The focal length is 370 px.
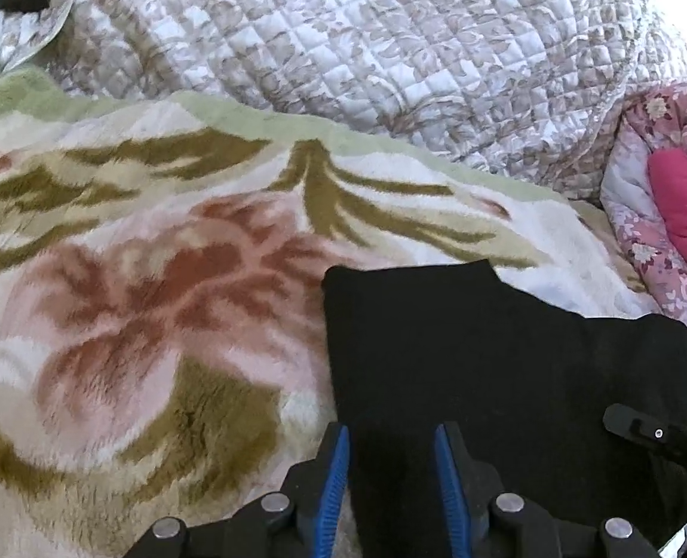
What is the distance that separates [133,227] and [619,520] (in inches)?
10.87

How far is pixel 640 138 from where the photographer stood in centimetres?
42.9

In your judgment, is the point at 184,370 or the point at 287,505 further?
the point at 184,370

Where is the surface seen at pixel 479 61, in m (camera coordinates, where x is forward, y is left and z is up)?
(0.388, -0.159, 0.286)

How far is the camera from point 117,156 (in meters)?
0.231

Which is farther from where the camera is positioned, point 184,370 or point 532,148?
point 532,148

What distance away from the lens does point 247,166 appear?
0.973 ft

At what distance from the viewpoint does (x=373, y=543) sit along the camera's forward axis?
0.113 metres

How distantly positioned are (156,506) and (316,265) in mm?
163

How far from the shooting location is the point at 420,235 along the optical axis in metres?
0.294

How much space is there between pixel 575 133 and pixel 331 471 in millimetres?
588

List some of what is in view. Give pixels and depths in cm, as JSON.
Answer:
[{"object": "floral fleece blanket", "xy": [114, 307], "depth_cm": 17.4}, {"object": "quilted beige bedspread", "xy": [370, 33], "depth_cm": 37.3}]

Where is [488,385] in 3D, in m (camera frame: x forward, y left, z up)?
(0.179, -0.077, -0.056)

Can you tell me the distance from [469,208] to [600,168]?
1.301ft

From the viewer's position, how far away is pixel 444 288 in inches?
8.90

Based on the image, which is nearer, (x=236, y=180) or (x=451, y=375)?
(x=451, y=375)

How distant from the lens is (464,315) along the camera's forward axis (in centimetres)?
21.2

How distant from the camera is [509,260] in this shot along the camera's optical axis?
29.9 centimetres
